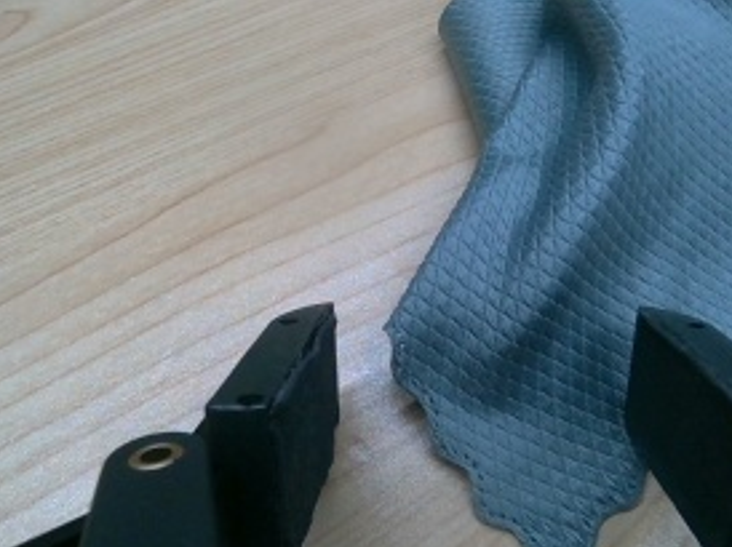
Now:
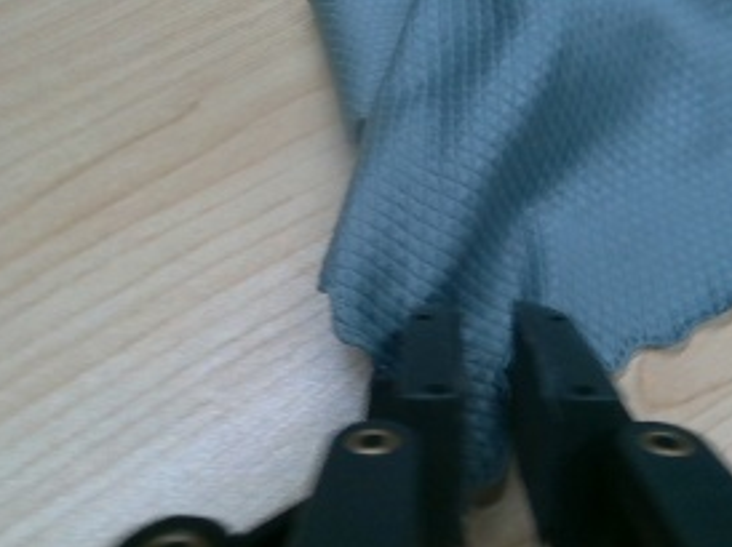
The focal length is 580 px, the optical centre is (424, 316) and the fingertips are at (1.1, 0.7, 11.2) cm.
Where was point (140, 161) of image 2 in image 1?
[266, 182]
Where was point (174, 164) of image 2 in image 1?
[303, 187]
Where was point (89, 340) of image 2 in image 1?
[215, 366]
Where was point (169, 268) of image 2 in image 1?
[301, 295]
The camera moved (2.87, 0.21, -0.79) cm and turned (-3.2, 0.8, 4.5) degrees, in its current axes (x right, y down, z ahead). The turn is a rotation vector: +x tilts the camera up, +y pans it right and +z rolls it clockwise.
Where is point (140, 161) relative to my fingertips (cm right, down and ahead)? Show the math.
Same point in image 1: (266, 182)
Lens distortion: small
Without the rotation = (266, 182) rotated by (3.2, -0.8, -4.5) degrees = (243, 160)
Parallax in x = 243 - 140 = 103 px
Pixels from centre = 243 - 424 = -181 px
Depth = (focal length × move right - pixels from centre × move ahead) / parallax = (580 × 2.87 - (-181) × (-0.79)) / 103 = (1664.6 - 142.99) / 103 = 1521.61 / 103 = 14.8 cm
Right of the camera = (x - centre x) × depth / focal length = (140 - 424) × 14.8 / 580 = -7.2 cm
Down from the camera = (y - centre y) × depth / focal length = (161 - 316) × 14.8 / 580 = -4.0 cm
From the fingertips = (right, down, depth) - fingertips = (-7.2, -4.0, 14.8) - (1.1, 0.7, 11.2) = (-8.3, -4.7, 3.6) cm
Would the fingertips close on that exact spot? no
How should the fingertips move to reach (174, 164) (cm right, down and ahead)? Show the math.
Same point in image 1: (303, 187)
Lens distortion: small
Without the rotation = (303, 187) rotated by (3.2, -0.8, -4.5) degrees = (282, 163)
Parallax in x = 282 - 174 = 108 px
Pixels from centre = 282 - 424 = -142 px
Depth = (focal length × move right - pixels from centre × move ahead) / parallax = (580 × 2.87 - (-142) × (-0.79)) / 108 = (1664.6 - 112.18) / 108 = 1552.42 / 108 = 14.4 cm
Right of the camera = (x - centre x) × depth / focal length = (174 - 424) × 14.4 / 580 = -6.2 cm
Down from the camera = (y - centre y) × depth / focal length = (164 - 316) × 14.4 / 580 = -3.8 cm
From the fingertips = (right, down, depth) - fingertips = (-6.2, -3.8, 14.4) - (1.1, 0.7, 11.2) = (-7.3, -4.5, 3.2) cm
Would the fingertips close on that exact spot? no
